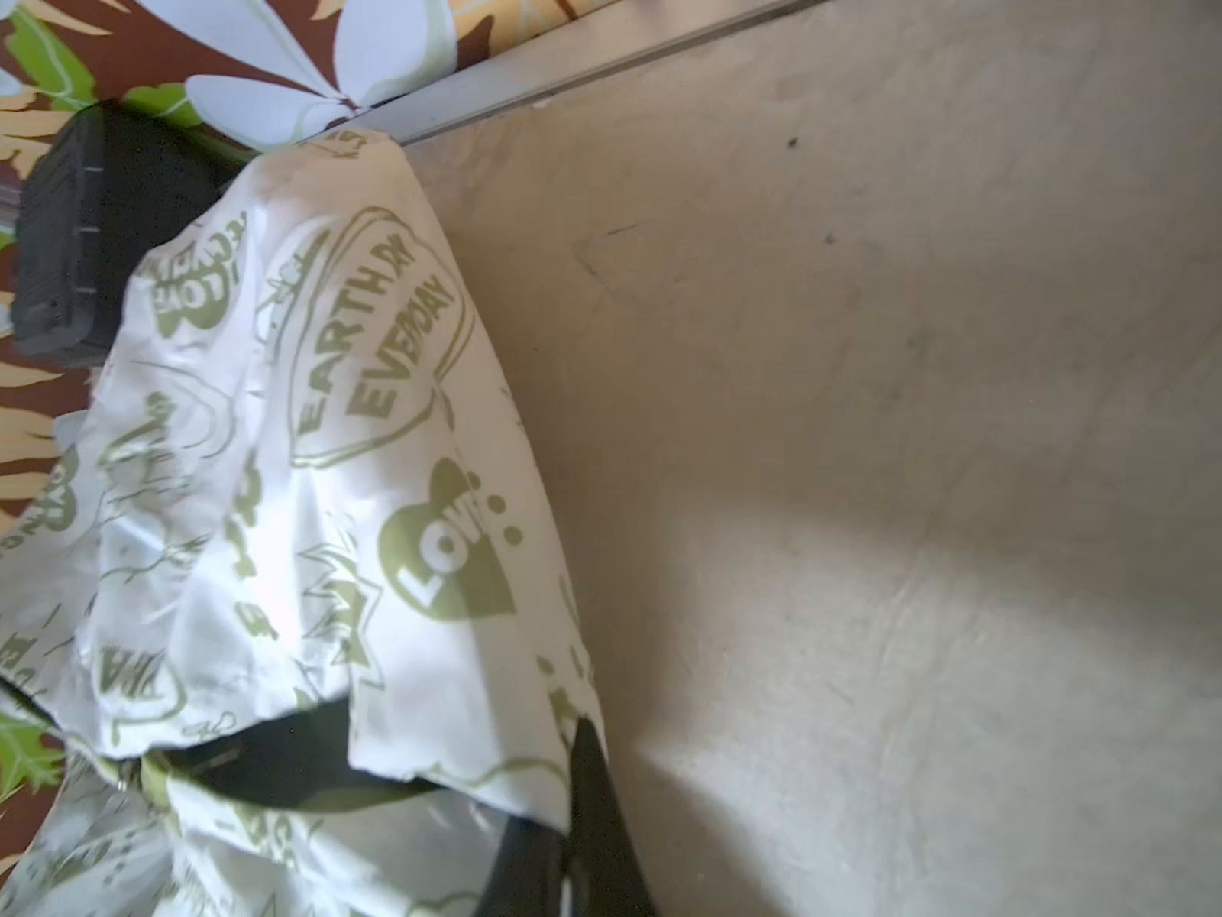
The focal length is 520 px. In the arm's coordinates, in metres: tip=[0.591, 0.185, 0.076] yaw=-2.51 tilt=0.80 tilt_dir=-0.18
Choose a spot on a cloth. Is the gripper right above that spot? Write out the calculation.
Cloth: pixel (286, 539)
Spot straight below the gripper: (563, 750)
Gap right in the picture ≈ -0.060 m
Gap up in the picture ≈ 0.034 m
Picture right, in the arm's axes = (cos(yaw), sin(yaw)) = (cos(-2.51), sin(-2.51)) = (-0.807, -0.590)
Picture up, in the arm's axes = (-sin(yaw), cos(yaw)) = (0.590, -0.807)
Move = gap right * picture right + gap up * picture up = -0.060 * (-0.807, -0.590) + 0.034 * (0.590, -0.807) = (0.068, 0.008) m
Goal = tip + move = (0.591, 0.185) + (0.068, 0.008) = (0.659, 0.193) m
Distance to move = sqrt(0.068^2 + 0.008^2) = 0.068 m
Lined up (within 0.02 m)? 0.068 >= 0.02, so no
